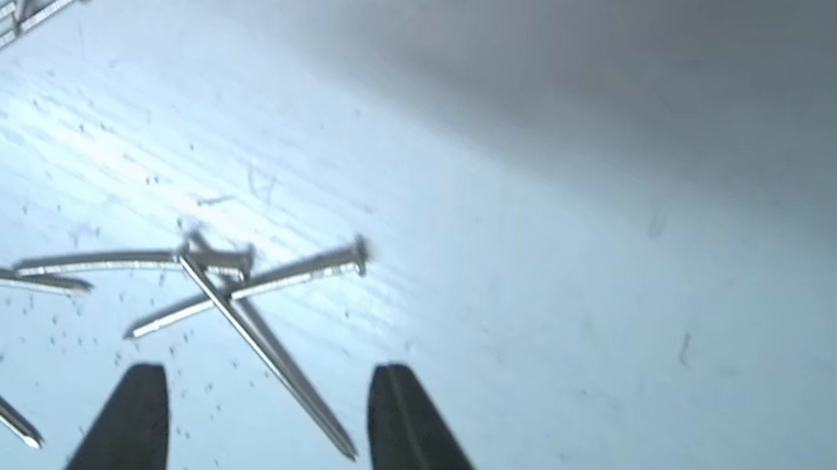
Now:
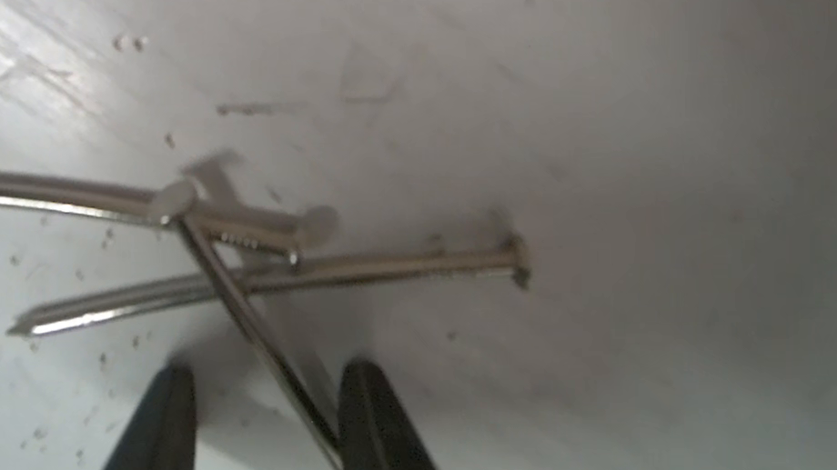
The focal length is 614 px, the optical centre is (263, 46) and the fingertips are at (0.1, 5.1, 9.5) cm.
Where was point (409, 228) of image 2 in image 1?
[300, 251]
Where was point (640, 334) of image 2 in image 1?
[447, 296]
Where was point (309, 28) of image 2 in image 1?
[227, 158]
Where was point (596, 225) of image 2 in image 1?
[396, 233]
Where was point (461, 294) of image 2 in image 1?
[341, 286]
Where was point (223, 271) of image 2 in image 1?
[213, 288]
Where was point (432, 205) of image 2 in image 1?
[309, 237]
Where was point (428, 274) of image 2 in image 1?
[315, 274]
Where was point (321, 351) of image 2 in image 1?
[274, 330]
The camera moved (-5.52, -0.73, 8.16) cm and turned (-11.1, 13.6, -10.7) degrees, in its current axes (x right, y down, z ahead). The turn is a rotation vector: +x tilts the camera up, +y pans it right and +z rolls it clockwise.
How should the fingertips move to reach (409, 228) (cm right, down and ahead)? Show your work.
Same point in image 1: (300, 251)
Lens distortion: small
Corrected for the turn = (300, 251) rotated by (11.1, -13.6, 10.7) degrees = (128, 118)
Disparity in x = 128 - 409 = -281 px
Pixels from centre = 128 - 263 = -135 px
Depth = (focal length * move right - pixels from centre * move ahead) / disparity = (614 * (-5.52) - (-135) * 8.16) / (-281) = (-3389.28 - (-1101.6)) / (-281) = -2287.68 / (-281) = 8.1 cm
Right of the camera = (x - centre x) * depth / focal length = (409 - 263) * 8.1 / 614 = 1.9 cm
Down from the camera = (y - centre y) * depth / focal length = (228 - 46) * 8.1 / 614 = 2.4 cm
Offset = (right, down, depth) - fingertips = (1.9, 2.4, 8.1) - (0.1, 5.1, 9.5) = (1.8, -2.7, -1.4) cm
Between the fingers? no
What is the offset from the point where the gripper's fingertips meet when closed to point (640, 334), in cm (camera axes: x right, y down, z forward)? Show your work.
Same point in image 1: (447, 296)
Lens distortion: small
Corrected for the turn = (447, 296) rotated by (11.1, -13.6, 10.7) degrees = (256, 174)
Disparity in x = 256 - 640 = -384 px
Pixels from centre = 256 - 263 = -7 px
Depth = (focal length * move right - pixels from centre * move ahead) / disparity = (614 * (-5.52) - (-7) * 8.16) / (-384) = (-3389.28 - (-57.12)) / (-384) = -3332.16 / (-384) = 8.7 cm
Right of the camera ~ 5.3 cm
Down from the camera ~ 3.8 cm
Offset = (right, down, depth) - fingertips = (5.3, 3.8, 8.7) - (0.1, 5.1, 9.5) = (5.2, -1.3, -0.8) cm
Between the fingers? no
